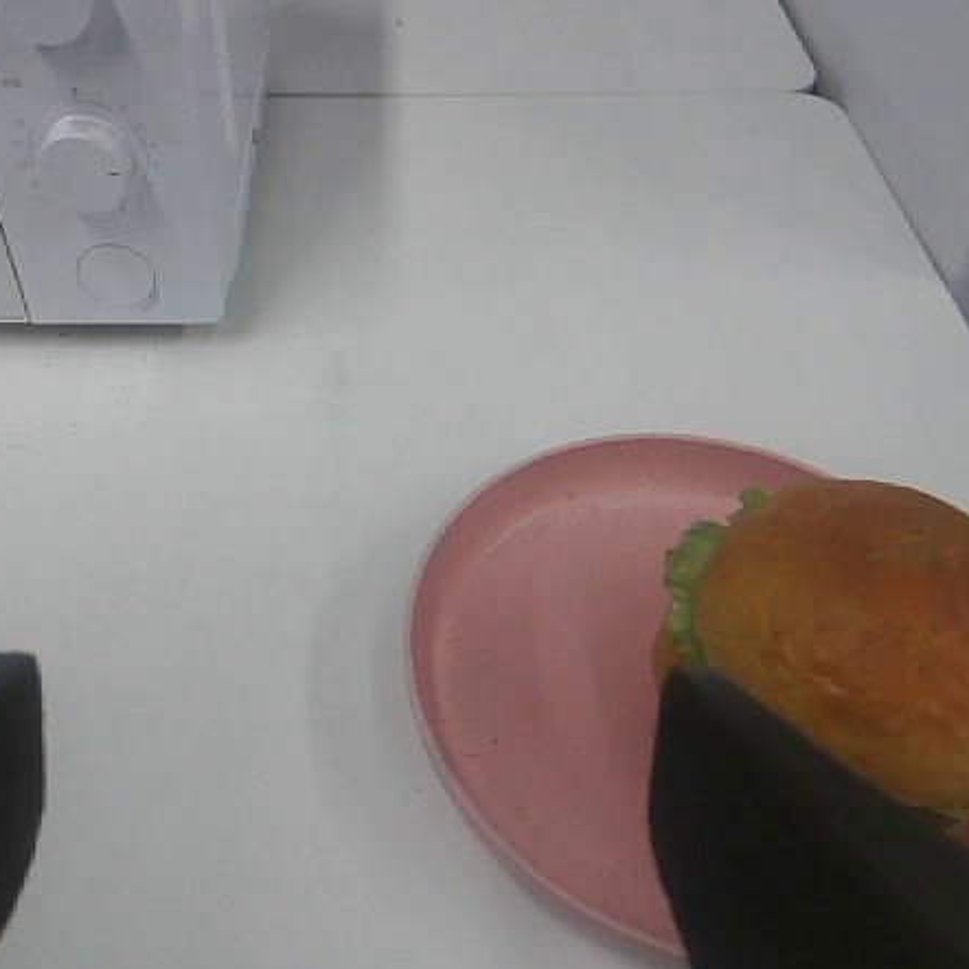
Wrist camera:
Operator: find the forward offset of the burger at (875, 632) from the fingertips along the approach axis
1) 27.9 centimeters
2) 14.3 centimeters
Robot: 2
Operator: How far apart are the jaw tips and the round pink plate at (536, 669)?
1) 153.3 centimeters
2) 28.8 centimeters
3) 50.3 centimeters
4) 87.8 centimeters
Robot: 2
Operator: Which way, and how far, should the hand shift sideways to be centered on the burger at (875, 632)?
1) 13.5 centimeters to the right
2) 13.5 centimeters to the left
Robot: 1
